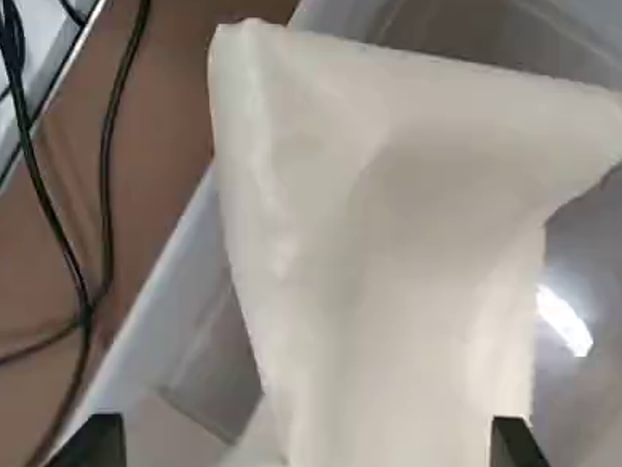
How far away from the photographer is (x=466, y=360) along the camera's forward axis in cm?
20.7

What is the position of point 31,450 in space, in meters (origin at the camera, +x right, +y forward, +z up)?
(-0.179, 0.409, -0.139)

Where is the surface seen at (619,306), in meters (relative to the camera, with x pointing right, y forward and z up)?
(0.160, 0.312, -0.038)

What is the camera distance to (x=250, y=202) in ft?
0.547

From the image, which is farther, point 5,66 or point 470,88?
point 5,66

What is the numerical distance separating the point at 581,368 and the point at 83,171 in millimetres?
295

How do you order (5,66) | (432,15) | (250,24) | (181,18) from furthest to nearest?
(5,66), (181,18), (432,15), (250,24)

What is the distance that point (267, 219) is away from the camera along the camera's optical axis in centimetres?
16.7

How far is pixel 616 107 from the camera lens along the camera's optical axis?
0.554 feet

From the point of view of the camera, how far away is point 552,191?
179mm

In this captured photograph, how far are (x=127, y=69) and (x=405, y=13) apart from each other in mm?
151

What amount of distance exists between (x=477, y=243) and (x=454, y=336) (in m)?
0.034

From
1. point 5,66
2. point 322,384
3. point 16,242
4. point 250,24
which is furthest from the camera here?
point 16,242

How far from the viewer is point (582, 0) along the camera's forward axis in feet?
0.833

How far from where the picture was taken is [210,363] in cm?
37.2

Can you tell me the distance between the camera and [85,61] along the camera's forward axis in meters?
0.343

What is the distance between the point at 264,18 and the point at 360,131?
17.7cm

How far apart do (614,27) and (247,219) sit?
0.635ft

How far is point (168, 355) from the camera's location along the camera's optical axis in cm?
37.0

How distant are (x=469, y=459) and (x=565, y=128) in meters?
0.116

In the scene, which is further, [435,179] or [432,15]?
[432,15]

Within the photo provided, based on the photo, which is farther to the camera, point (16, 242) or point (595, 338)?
point (16, 242)

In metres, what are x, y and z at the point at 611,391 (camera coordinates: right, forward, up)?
(0.161, 0.323, -0.084)
